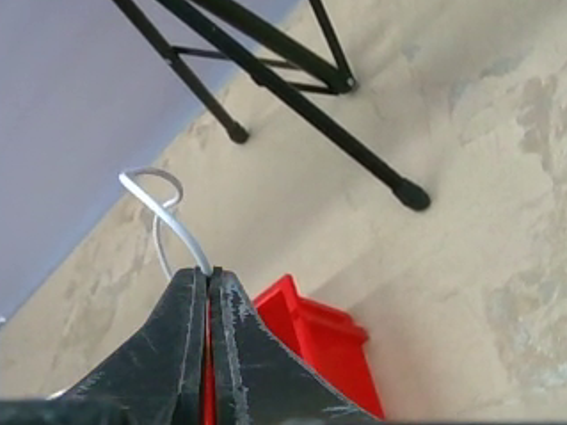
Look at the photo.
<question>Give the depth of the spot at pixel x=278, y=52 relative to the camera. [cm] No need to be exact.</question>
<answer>59 cm</answer>
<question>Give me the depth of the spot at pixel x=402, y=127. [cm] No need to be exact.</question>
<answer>59 cm</answer>
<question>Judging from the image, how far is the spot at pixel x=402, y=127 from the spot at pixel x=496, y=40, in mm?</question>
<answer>98 mm</answer>
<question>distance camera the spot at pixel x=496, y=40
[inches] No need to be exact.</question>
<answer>22 in</answer>
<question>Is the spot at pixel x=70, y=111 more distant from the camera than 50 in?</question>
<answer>no</answer>
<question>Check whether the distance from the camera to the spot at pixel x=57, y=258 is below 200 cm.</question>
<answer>yes</answer>
